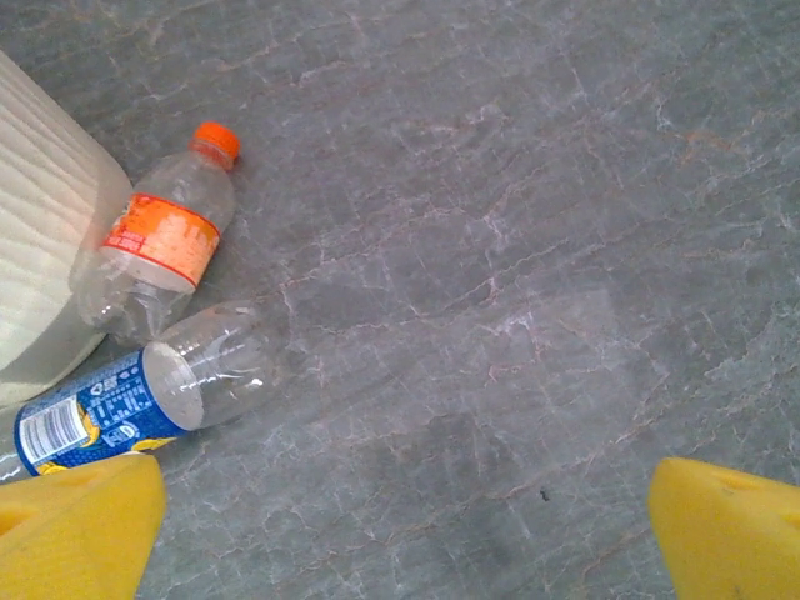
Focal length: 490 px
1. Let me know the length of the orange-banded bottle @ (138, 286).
About 156 mm.
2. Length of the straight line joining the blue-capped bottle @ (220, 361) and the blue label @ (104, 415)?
The distance is about 64 mm.
